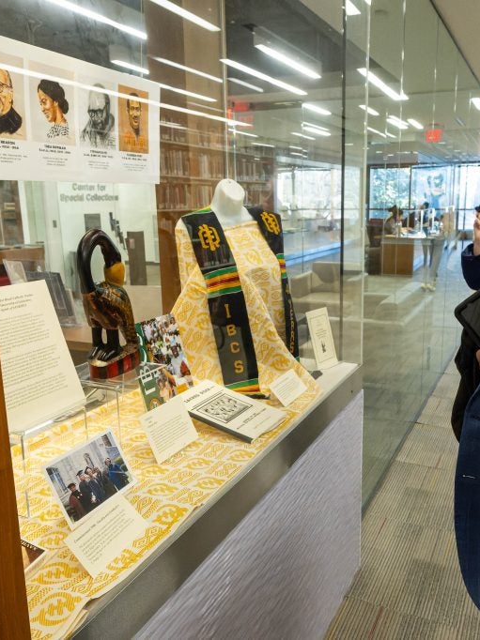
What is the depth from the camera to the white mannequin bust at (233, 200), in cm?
161.4
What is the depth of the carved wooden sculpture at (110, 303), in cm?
134.0
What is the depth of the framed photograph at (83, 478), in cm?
96.0
